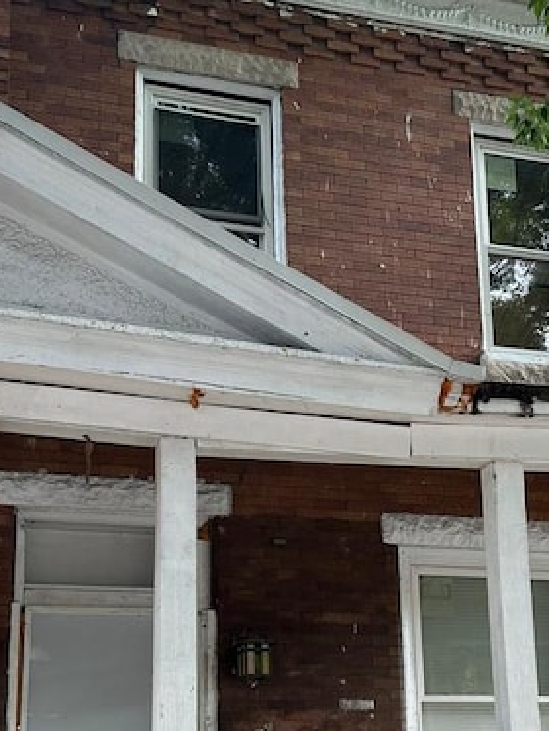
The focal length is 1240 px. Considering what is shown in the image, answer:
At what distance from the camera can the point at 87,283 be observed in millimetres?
5285

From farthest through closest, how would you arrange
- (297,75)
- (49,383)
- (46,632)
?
(297,75), (46,632), (49,383)

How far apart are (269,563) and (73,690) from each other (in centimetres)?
137

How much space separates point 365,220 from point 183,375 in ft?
10.9

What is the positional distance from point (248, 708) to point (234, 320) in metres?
2.57

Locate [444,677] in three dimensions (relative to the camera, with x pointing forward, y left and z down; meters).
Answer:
(7.40, -1.03, 1.90)

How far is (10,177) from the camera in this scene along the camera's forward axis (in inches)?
207

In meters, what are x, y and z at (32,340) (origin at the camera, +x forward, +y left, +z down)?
(5.02, 0.94, -0.09)

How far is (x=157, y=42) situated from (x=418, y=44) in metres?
1.82

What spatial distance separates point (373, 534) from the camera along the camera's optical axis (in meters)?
7.46

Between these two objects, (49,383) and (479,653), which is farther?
(479,653)

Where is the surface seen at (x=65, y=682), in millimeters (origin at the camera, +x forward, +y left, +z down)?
(7207, 1223, 1851)

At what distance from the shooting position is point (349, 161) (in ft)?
27.6

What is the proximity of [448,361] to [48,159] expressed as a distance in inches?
72.8

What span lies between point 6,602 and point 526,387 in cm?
308

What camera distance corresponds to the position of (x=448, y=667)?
7430 millimetres

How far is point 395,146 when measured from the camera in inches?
337

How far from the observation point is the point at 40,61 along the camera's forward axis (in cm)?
804

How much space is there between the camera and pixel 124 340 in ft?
16.8

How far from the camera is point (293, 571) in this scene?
7242mm

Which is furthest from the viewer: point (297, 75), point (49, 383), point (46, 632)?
point (297, 75)

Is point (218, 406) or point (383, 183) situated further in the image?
point (383, 183)

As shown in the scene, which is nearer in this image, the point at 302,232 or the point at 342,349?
the point at 342,349
